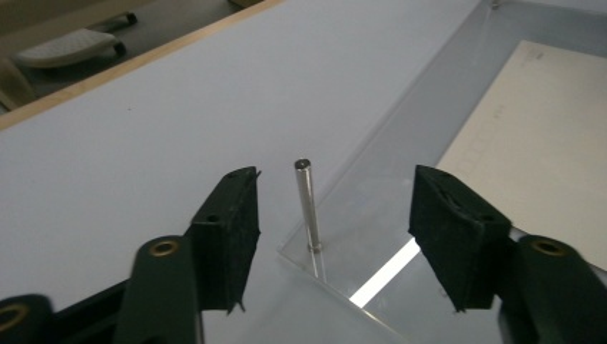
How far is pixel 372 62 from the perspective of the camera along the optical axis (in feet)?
0.872

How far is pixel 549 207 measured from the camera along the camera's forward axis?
16.5 cm

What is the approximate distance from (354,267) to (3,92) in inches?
54.23

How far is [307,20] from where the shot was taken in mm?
325

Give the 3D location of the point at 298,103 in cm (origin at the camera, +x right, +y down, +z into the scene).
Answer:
(-0.4, -5.3, 24.1)

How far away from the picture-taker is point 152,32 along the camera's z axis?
1.617 m

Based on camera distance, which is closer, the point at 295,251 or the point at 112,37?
the point at 295,251

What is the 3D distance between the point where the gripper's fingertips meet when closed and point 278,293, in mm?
69

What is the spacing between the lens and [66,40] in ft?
4.648

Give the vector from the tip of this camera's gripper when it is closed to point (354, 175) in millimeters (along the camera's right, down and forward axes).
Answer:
(22, -5, 79)

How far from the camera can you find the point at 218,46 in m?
0.309

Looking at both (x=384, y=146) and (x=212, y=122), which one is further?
(x=212, y=122)

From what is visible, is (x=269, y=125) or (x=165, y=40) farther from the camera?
(x=165, y=40)

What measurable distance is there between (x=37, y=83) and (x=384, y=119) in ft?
5.828

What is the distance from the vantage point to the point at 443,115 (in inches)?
8.56

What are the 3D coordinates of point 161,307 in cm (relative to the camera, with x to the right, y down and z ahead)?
(-2.5, 2.4, 5.4)

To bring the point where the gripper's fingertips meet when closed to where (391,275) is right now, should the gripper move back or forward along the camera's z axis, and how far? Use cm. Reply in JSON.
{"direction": "forward", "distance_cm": 3.8}

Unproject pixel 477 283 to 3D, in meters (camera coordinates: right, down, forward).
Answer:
(0.040, 0.026, 0.071)

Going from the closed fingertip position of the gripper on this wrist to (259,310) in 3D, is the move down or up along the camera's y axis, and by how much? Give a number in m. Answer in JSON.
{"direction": "down", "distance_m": 0.059}

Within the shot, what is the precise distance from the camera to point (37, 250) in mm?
182

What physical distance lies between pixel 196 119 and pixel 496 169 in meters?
0.210

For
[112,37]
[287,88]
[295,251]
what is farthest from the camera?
[112,37]

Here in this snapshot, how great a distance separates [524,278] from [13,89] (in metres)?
1.592

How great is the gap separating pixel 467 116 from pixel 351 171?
0.308ft

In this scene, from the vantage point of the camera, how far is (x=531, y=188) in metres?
0.173

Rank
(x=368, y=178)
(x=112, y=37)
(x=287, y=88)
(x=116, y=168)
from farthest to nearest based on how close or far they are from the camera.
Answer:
1. (x=112, y=37)
2. (x=287, y=88)
3. (x=116, y=168)
4. (x=368, y=178)

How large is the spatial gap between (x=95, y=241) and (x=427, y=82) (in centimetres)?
25.3
